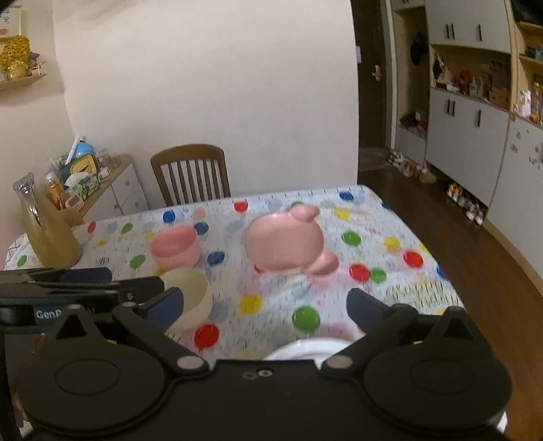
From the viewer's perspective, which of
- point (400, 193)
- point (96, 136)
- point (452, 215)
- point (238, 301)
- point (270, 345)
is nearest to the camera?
point (270, 345)

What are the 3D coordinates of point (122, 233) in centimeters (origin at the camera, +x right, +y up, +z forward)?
(-42.5, -0.9, 65.9)

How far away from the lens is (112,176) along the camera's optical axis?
1.069 m

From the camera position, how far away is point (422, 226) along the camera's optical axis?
169.4 cm

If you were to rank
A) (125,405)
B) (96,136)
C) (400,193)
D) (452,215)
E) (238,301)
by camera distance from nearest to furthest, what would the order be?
(125,405), (238,301), (96,136), (452,215), (400,193)

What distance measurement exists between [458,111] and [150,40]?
2358mm

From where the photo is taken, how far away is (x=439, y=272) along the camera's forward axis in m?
0.416

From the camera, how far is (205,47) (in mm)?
980

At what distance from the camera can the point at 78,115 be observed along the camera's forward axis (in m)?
1.052

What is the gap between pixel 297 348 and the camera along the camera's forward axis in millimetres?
319

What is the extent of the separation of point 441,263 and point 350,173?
33.81 inches

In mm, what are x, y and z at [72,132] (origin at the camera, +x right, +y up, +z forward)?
(-1147, 581, 1080)

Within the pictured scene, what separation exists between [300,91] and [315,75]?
0.121 m

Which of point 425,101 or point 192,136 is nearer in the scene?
point 192,136

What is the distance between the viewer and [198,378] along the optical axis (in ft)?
0.165

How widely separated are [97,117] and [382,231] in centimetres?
148.9

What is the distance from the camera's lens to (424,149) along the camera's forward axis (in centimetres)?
223.7

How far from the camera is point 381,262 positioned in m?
0.468

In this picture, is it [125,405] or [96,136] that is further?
[96,136]

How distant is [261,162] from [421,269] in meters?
1.092

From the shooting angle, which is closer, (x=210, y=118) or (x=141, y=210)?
(x=210, y=118)

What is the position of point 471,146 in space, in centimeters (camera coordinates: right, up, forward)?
(173.6, 71.6, 151.8)

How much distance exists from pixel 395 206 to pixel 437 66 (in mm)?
1548
